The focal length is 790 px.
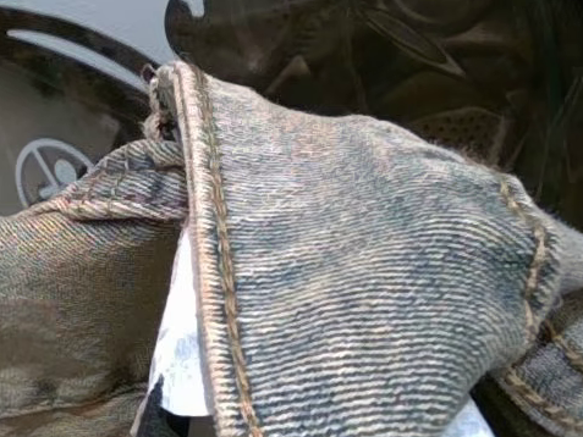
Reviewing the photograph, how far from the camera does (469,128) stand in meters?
0.231

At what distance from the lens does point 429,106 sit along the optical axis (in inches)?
9.18

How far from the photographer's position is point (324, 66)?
0.242m

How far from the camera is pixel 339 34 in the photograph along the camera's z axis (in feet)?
0.772

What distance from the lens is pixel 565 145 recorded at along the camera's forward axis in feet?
0.716

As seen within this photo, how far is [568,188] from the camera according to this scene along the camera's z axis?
0.730 feet
